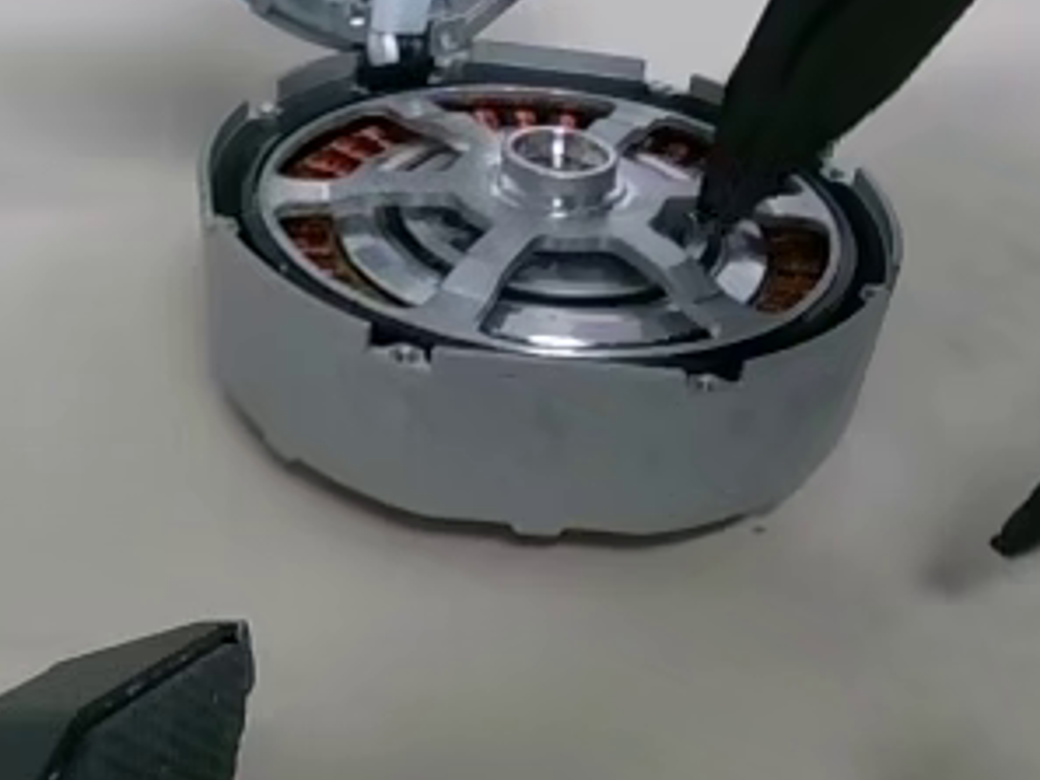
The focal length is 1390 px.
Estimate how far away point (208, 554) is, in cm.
16.7
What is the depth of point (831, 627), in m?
0.170
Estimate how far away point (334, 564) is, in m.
0.168
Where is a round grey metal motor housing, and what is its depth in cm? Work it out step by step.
Position in the image: (474, 323)
Edges: (206, 241), (874, 343)
Size in the image = √((874 − 206)² + (343 − 241)²) = 676 px
Physical size ≈ 8.4 cm
Depth = focal length × physical size ÷ size in the image = 1390 × 8.4 ÷ 676 = 17.3 cm
